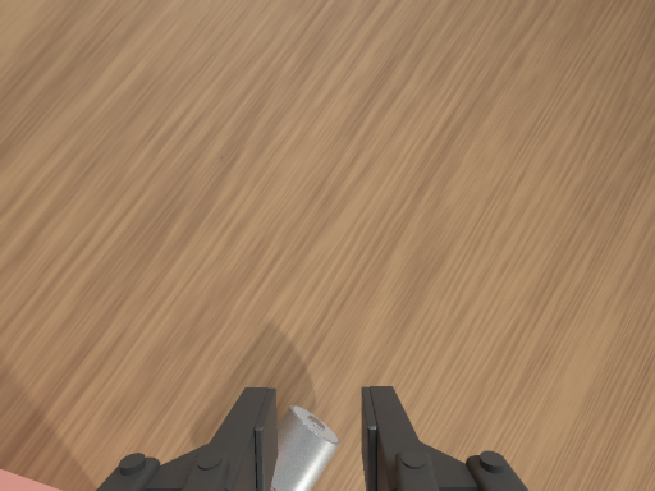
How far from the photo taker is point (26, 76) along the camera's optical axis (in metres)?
0.156

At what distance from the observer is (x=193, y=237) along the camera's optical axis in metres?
0.188

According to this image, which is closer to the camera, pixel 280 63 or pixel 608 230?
pixel 280 63

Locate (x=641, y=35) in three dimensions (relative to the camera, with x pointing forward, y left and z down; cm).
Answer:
(31.2, -26.0, -17.4)

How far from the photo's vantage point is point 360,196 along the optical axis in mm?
223

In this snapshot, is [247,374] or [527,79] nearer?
[247,374]

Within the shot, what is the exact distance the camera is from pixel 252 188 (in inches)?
7.77

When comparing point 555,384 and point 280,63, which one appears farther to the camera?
point 555,384

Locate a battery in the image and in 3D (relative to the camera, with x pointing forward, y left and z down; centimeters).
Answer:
[302, 450], at (18.8, 1.2, 10.2)

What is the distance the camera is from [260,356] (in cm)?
20.7

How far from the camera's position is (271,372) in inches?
8.31

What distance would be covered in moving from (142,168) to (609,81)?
0.349 meters

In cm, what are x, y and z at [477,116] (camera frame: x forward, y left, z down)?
(25.2, -10.0, -8.6)

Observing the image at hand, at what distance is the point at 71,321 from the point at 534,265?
0.975 ft

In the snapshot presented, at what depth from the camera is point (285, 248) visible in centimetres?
20.8

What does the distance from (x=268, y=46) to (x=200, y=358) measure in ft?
0.540

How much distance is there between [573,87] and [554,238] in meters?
0.115

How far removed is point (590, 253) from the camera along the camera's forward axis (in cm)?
31.1
